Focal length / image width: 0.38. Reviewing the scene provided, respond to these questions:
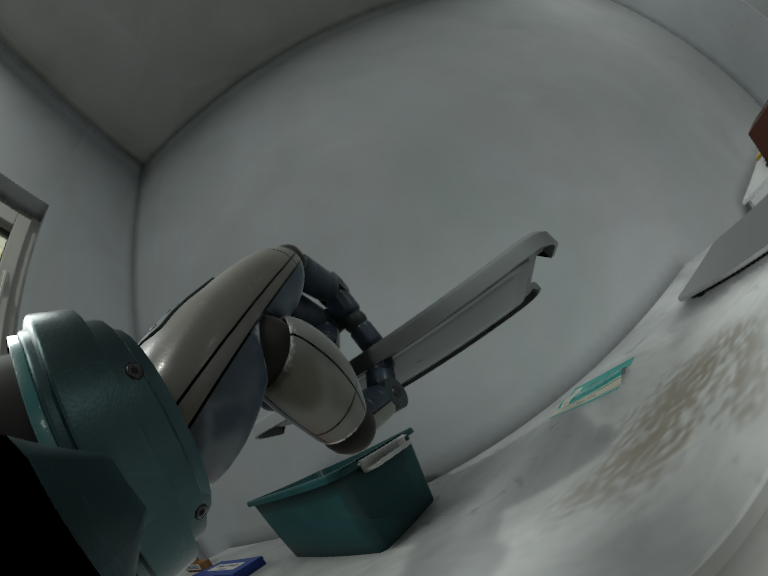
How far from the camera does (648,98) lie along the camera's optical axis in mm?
530

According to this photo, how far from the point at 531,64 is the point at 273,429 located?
1.108m

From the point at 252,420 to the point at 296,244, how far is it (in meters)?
0.610

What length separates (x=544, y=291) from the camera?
0.468m

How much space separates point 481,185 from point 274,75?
110.6cm

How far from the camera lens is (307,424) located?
0.084m

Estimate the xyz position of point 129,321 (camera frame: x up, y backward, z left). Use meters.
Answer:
(-0.110, -0.707, 0.836)

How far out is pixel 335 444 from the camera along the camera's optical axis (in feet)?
0.310

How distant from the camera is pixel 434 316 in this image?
0.450 feet

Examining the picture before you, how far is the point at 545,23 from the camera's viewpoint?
75.7 centimetres

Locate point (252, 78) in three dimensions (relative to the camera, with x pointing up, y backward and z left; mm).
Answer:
(1021, -1078, 641)

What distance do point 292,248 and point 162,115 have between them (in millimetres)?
1633

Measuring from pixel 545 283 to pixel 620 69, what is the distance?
956 mm

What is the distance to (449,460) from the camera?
0.419 m

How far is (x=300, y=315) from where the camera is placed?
147 millimetres

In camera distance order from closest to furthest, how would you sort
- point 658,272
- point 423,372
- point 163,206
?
point 423,372 → point 658,272 → point 163,206

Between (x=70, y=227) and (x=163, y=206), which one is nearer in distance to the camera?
(x=70, y=227)

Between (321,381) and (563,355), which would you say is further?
(563,355)

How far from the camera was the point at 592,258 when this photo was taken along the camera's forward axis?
18.11 inches

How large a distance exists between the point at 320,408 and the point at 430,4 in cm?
175.4

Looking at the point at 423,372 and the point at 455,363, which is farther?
the point at 455,363

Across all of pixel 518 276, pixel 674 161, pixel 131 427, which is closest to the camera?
pixel 131 427

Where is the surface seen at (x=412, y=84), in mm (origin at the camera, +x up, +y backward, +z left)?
(615, -739, -86)
